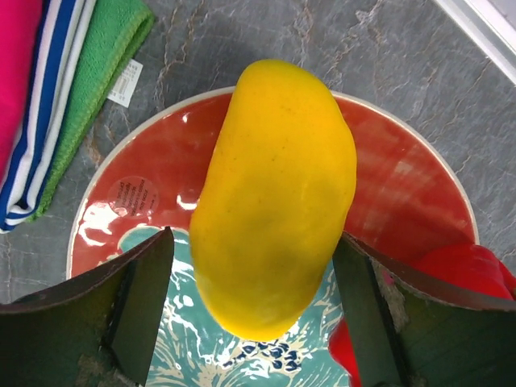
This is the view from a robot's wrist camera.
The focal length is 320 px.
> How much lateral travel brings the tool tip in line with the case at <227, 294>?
Not in the image
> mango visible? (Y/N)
Y
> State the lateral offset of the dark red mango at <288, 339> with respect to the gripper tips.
Not visible
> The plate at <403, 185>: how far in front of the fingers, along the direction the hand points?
1.0 inches
